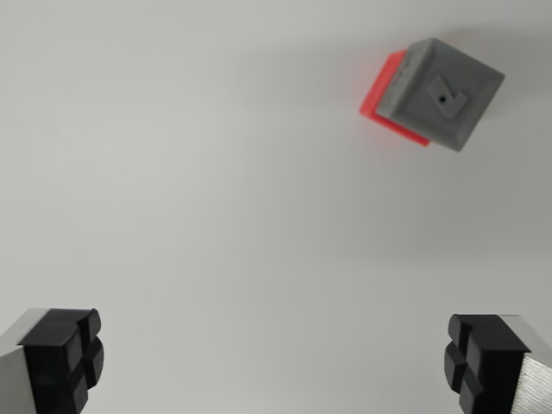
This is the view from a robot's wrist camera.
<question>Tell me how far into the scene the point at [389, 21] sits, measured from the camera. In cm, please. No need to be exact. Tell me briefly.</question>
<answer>In this image, the depth of the point at [389, 21] is roughly 37 centimeters.</answer>
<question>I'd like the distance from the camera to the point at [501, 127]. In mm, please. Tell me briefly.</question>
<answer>Looking through the camera, the point at [501, 127] is about 393 millimeters away.</answer>
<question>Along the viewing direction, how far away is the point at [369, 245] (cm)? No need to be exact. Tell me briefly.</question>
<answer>From the viewpoint of this photo, the point at [369, 245] is 42 centimeters away.</answer>
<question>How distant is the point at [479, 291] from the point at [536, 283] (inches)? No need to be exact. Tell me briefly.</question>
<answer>Going straight from the point at [536, 283] to the point at [479, 291] covers 2 inches.</answer>
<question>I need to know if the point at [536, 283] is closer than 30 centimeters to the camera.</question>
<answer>no</answer>
